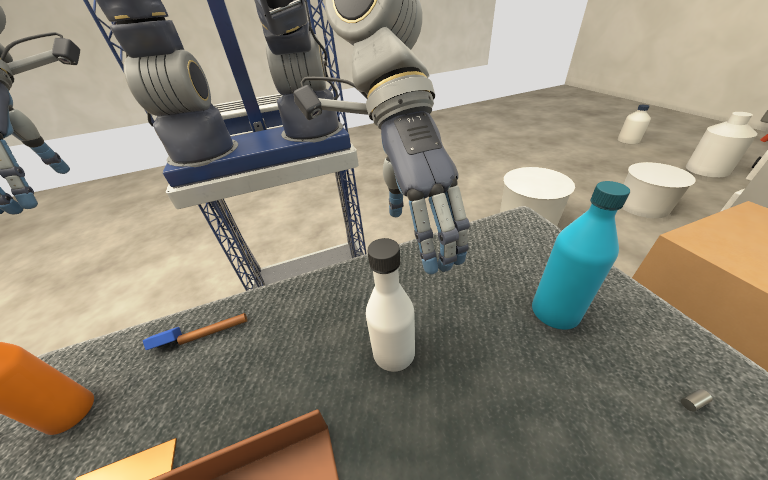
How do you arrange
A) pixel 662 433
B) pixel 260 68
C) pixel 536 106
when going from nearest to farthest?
pixel 662 433
pixel 536 106
pixel 260 68

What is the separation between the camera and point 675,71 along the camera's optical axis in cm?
326.9

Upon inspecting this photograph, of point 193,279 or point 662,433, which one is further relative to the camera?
point 193,279

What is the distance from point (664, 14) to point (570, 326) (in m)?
4.660

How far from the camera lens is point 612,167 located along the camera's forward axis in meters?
2.488

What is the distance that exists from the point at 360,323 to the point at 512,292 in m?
0.281

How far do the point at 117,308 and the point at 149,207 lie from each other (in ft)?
3.964

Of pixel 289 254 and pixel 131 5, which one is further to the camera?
pixel 289 254

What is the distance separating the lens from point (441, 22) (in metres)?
5.291

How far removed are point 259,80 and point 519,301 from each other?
5.551 metres

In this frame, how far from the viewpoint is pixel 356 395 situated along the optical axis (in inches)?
16.71

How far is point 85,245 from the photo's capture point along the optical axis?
86.43 inches

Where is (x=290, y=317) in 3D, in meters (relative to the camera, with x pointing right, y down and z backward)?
(-0.169, 0.140, -0.539)

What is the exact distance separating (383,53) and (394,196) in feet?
0.433

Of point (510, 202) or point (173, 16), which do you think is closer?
point (510, 202)

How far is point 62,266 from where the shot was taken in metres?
2.024

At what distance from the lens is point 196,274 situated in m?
1.860

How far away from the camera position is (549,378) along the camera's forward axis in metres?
0.422

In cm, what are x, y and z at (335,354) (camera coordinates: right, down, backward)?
(-7.8, 18.3, -47.6)

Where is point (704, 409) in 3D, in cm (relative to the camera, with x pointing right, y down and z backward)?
(40.7, 21.5, -37.9)

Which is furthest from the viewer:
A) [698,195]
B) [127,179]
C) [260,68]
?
[260,68]

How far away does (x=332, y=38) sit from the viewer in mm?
908

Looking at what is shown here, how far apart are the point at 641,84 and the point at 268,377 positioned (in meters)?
5.004
